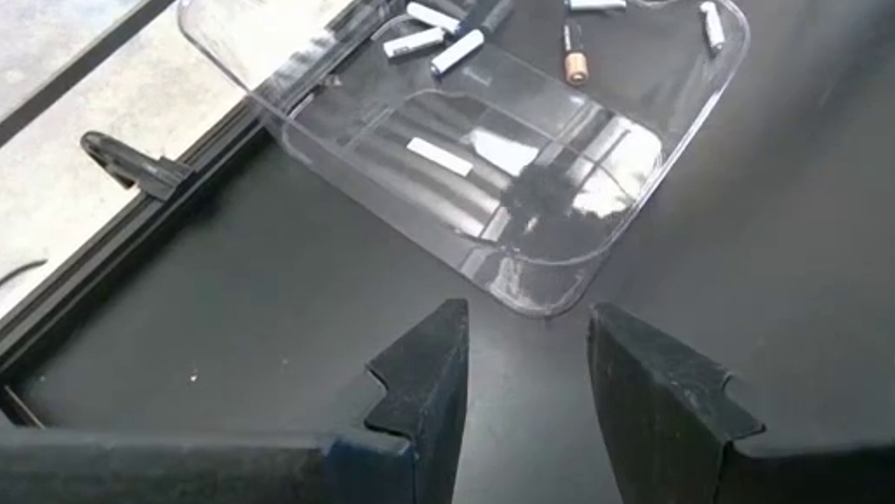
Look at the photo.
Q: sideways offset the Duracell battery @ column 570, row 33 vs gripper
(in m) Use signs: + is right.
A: 0.055
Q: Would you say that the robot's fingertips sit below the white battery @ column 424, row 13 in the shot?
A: Yes.
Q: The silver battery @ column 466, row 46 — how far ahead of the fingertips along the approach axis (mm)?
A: 320
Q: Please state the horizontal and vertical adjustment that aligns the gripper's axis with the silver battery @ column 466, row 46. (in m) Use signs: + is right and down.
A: [-0.019, -0.044]
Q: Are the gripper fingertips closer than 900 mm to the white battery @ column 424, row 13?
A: Yes.
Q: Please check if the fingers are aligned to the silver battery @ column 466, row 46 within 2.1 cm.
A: No.
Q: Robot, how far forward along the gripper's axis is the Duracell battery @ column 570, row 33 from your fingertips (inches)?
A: 13.0
